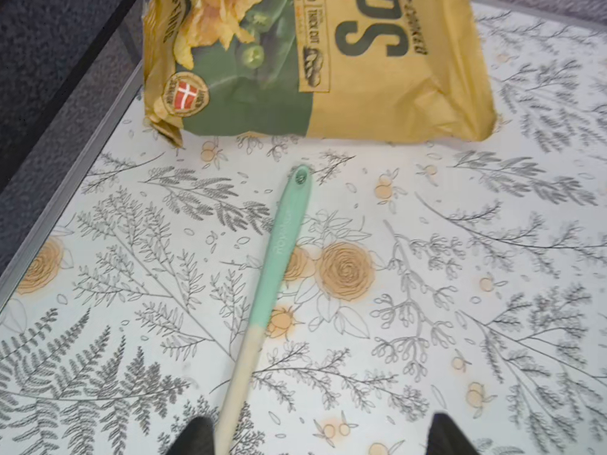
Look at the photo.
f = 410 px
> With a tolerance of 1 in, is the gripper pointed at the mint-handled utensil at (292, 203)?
no
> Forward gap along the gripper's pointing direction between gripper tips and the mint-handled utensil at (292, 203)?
That'd be 199 mm.
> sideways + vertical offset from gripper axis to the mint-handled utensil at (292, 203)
It's 14 mm left and 45 mm down in the gripper's frame.
